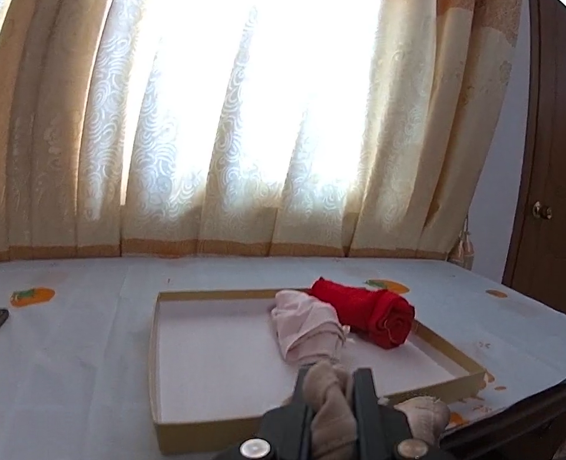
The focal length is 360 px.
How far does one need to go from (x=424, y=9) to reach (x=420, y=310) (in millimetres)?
672

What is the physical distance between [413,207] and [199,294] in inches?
21.73

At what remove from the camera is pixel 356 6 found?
2.213 feet

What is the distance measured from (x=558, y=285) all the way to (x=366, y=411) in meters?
1.52

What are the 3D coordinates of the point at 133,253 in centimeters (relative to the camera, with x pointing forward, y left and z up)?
(66.4, 29.4, -3.7)

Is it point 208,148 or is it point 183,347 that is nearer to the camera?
point 183,347

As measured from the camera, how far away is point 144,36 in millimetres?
562

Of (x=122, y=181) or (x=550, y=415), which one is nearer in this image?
(x=550, y=415)

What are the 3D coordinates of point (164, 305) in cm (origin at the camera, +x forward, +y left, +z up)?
(42.2, 14.8, -8.8)

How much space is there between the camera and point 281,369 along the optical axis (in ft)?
1.06

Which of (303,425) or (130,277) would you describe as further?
(130,277)

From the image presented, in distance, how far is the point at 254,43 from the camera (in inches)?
24.44

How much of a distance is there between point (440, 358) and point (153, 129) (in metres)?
0.58

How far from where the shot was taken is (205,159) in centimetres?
66.2

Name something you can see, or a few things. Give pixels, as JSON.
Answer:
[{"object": "shallow box", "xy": [158, 357]}]

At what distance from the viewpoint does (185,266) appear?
637 mm

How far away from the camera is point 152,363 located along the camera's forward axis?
273 millimetres

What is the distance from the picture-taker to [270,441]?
7.7cm
